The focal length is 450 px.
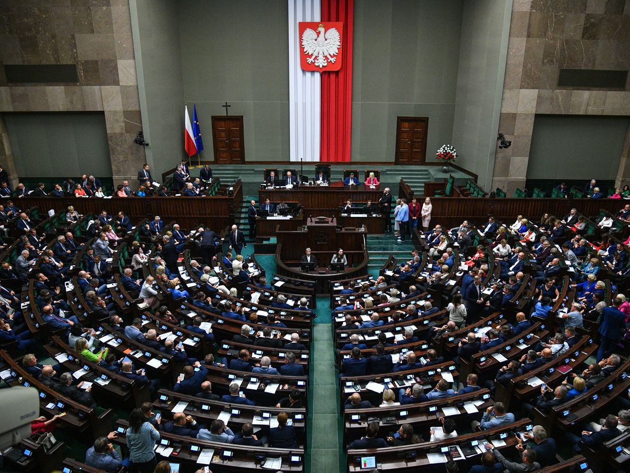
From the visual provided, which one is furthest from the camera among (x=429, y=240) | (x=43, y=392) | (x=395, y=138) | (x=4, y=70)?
(x=395, y=138)

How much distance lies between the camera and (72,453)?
6.65 m

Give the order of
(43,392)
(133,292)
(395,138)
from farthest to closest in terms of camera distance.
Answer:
(395,138) > (133,292) > (43,392)

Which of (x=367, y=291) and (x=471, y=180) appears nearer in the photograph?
(x=367, y=291)

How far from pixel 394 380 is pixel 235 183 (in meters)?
11.8

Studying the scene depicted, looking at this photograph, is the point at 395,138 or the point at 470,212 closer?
the point at 470,212

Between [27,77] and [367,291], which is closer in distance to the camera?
[367,291]

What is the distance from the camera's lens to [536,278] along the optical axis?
11.2 m

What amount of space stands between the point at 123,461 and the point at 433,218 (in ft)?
39.8

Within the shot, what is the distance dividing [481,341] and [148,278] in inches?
279

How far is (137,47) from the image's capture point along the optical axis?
16521 mm

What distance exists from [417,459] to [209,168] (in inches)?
590

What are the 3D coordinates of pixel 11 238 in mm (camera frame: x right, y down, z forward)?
(-8952, 66, 13426)

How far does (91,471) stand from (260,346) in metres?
3.41

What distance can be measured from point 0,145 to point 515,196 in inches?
797

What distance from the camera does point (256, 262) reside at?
12.6 m

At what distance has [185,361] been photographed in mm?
7978

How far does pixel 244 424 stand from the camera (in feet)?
20.1

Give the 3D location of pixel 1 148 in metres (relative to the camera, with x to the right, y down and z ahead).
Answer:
(-12.34, -3.47, 17.93)

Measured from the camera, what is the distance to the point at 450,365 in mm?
7595

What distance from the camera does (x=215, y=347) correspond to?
928 centimetres

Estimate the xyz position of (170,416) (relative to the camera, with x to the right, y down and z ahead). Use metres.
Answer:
(-2.15, 2.68, 6.74)

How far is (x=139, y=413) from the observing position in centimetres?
552
